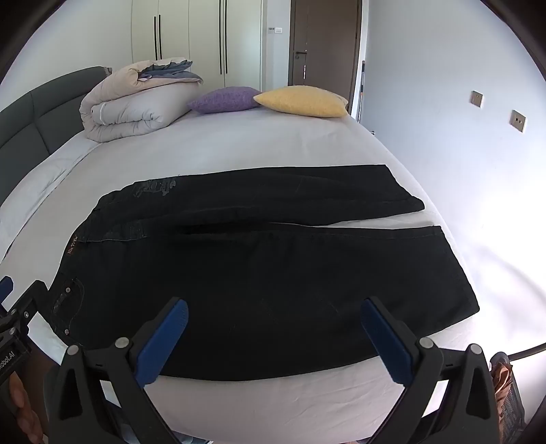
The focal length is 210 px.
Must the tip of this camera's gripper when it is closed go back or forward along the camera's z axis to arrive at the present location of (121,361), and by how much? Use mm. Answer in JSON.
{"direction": "back", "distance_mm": 75}

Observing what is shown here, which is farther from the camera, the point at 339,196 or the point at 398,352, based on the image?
the point at 339,196

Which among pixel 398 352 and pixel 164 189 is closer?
pixel 398 352

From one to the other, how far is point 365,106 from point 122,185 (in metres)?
3.016

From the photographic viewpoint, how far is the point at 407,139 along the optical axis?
151.5 centimetres

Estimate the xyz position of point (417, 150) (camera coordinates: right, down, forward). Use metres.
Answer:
(1.222, -0.729, 1.373)

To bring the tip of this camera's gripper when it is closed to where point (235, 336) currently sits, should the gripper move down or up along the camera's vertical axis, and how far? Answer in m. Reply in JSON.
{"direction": "down", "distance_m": 0.075}

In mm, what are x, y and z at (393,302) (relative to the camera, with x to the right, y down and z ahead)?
(155, 86, 232)

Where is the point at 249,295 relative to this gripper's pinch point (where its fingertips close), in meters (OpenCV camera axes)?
(-0.031, 0.036, 0.123)

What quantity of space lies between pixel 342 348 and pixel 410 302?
11.5 centimetres

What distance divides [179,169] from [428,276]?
0.638 m

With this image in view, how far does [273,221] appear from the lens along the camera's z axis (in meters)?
0.342

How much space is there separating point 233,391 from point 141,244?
0.892ft

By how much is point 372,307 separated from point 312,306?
149 millimetres

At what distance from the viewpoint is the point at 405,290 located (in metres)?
0.242

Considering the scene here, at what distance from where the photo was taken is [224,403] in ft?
0.526

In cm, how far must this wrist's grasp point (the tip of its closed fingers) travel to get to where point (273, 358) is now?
11.3

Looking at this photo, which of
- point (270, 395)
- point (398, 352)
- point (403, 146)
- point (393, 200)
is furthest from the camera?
point (403, 146)

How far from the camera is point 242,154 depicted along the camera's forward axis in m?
0.584

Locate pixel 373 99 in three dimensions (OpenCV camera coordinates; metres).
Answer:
(1.290, -1.770, 2.091)

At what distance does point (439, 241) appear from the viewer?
0.296 meters

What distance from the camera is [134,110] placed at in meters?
0.797

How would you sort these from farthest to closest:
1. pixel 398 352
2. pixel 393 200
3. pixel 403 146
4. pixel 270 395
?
pixel 403 146, pixel 393 200, pixel 270 395, pixel 398 352

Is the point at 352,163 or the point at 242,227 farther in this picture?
the point at 352,163

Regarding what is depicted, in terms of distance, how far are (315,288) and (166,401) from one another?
0.227 meters

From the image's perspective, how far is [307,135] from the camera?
2.236 ft

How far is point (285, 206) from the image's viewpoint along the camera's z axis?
0.360 metres
